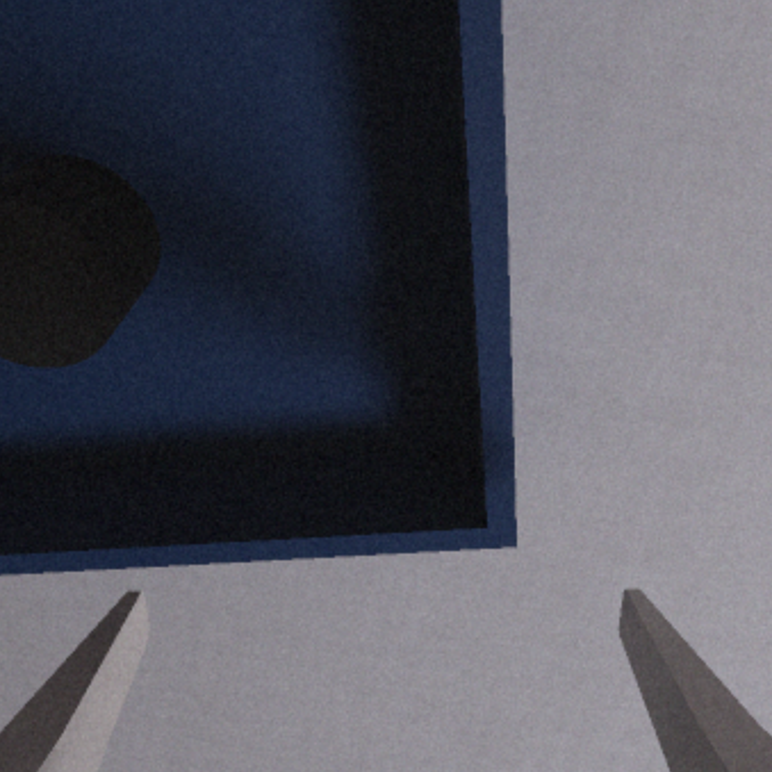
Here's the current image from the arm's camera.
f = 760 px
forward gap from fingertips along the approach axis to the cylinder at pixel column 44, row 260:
3.2 centimeters
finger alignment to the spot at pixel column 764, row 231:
9.7 centimeters to the right / 6.8 centimeters up
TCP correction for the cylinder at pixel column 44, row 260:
7.3 centimeters to the left / 6.8 centimeters up
